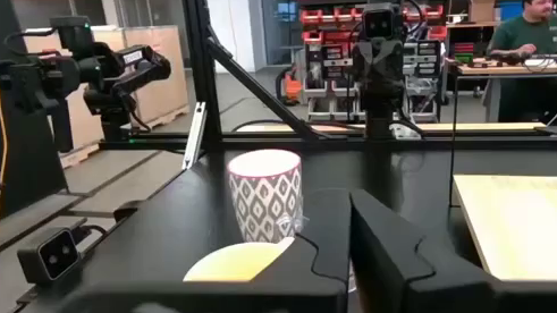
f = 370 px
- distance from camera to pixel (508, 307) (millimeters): 37
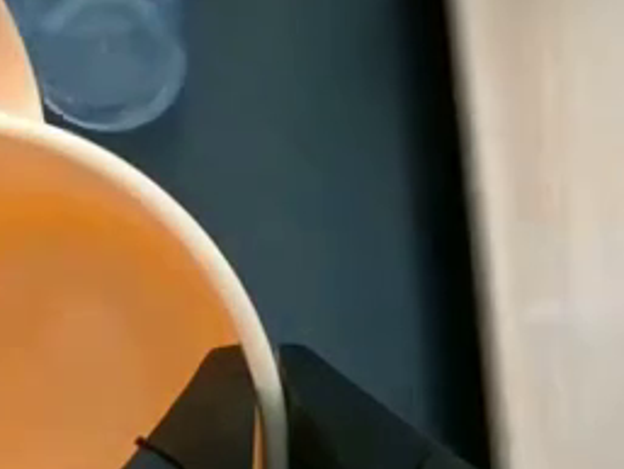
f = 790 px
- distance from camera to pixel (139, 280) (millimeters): 141
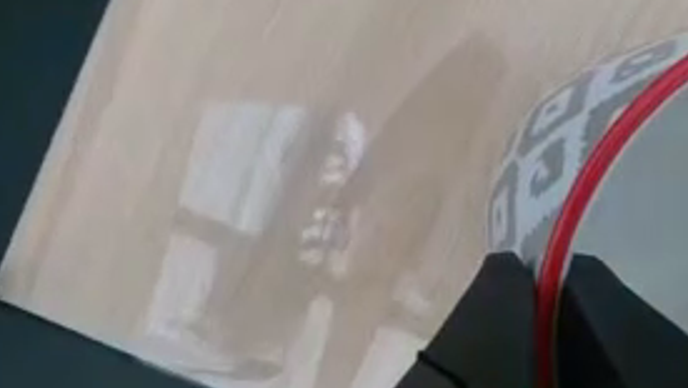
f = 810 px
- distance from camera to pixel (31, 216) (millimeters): 249
